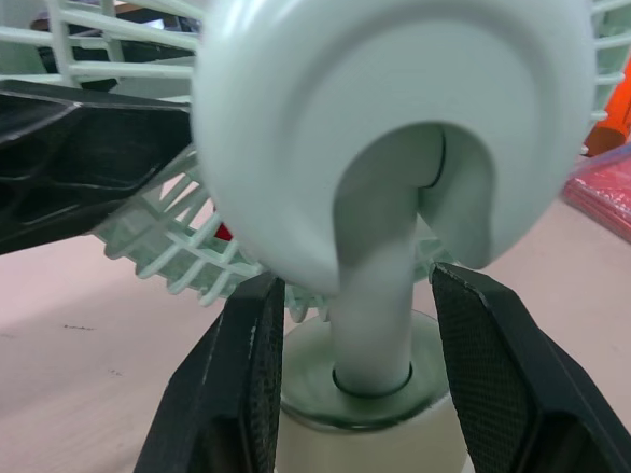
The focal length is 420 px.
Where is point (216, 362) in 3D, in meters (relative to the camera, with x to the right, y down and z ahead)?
(-0.015, 0.019, 0.063)

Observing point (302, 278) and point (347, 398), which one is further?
point (347, 398)

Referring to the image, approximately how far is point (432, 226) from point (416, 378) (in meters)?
0.044

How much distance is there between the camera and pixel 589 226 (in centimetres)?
32.4

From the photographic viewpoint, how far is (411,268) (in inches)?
3.49

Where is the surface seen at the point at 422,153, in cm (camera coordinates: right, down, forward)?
(1.6, -1.3, 6.4)

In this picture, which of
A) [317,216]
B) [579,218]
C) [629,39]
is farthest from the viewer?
[579,218]

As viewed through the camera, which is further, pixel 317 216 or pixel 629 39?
pixel 629 39

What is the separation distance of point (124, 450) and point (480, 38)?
0.252 m

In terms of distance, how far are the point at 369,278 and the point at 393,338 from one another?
0.022 m

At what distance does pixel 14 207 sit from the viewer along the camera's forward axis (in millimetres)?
70

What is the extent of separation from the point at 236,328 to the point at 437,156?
0.041 m

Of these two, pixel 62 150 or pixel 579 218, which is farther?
pixel 579 218

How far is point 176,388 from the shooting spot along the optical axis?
63mm

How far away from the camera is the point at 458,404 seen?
92 mm

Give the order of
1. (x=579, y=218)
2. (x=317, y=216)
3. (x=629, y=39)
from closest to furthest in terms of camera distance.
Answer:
1. (x=317, y=216)
2. (x=629, y=39)
3. (x=579, y=218)

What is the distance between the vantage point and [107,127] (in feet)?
0.227

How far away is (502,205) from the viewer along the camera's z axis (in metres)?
0.063

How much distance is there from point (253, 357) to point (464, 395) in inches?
1.90

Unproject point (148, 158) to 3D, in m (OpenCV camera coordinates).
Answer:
(-0.029, -0.013, 0.073)

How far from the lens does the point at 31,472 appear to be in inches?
8.66

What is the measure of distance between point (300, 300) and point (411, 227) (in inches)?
1.50

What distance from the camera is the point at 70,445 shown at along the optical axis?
0.229 meters
